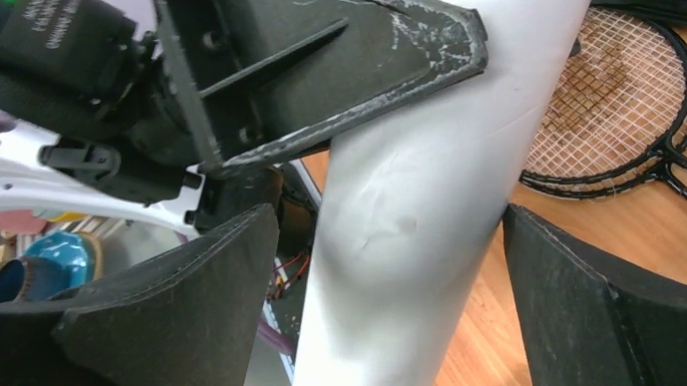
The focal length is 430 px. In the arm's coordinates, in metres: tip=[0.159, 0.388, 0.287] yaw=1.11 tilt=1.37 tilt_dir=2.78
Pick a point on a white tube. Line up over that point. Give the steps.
White tube: pixel (426, 166)
Spot straight below the gripper: (371, 217)
Error right in the image: about 0.033 m
Error up in the image: about -0.001 m
Image right, in the arm's axes = (cos(yaw), sin(yaw)) = (cos(1.11), sin(1.11)) = (0.445, 0.896)
Image up, in the arm's axes = (-sin(yaw), cos(yaw)) = (-0.896, 0.445)
Move = error right * image right + error up * image up = 0.033 * (0.445, 0.896) + (-0.001) * (-0.896, 0.445) = (0.016, 0.029) m
New position = tip + move = (0.159, 0.388) + (0.016, 0.029) = (0.175, 0.417) m
Length of the move = sqrt(0.016^2 + 0.029^2) = 0.033 m
Already lined up (within 0.02 m)? 0.033 >= 0.02, so no
